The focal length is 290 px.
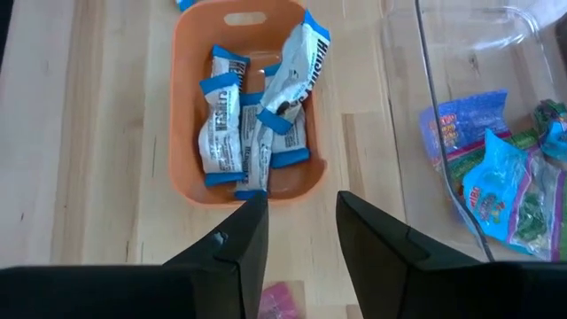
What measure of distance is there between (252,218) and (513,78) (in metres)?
0.30

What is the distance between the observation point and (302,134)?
233mm

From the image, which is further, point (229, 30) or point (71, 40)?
point (71, 40)

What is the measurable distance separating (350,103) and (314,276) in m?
0.15

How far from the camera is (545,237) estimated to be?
0.19 meters

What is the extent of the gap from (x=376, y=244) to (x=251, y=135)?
6.72 inches

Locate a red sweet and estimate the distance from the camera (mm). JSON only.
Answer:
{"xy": [283, 300], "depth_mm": 218}

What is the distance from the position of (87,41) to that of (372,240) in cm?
32.3

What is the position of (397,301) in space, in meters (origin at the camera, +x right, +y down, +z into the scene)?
(0.026, 0.033, 0.065)

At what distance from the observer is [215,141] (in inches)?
8.51

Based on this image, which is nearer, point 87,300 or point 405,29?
point 87,300

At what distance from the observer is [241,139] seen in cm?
23.4

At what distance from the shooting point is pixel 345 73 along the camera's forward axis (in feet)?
0.86

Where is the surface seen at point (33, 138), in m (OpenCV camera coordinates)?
(-0.222, -0.017, 0.254)

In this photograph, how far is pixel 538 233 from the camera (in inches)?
7.68

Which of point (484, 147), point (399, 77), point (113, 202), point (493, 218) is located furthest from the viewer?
point (399, 77)

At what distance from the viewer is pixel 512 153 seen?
0.670 feet

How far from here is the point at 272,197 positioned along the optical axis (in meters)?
0.22
